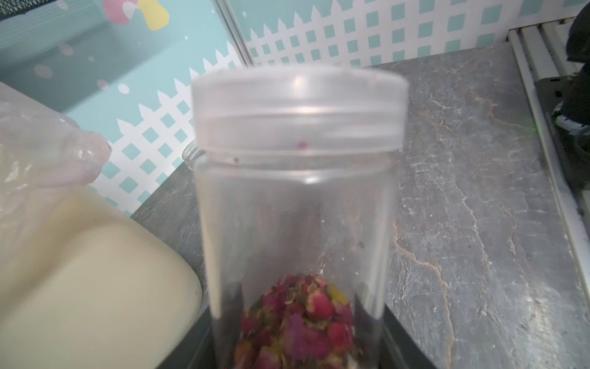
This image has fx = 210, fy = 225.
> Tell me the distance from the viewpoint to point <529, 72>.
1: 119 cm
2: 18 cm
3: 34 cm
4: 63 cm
3
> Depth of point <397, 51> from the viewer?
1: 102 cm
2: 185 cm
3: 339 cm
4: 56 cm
4
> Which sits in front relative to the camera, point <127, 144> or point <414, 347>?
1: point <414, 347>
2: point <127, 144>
1
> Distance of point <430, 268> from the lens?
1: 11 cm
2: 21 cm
2
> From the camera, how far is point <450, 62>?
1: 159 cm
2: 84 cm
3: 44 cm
3
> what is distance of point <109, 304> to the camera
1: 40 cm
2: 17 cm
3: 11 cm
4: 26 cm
2
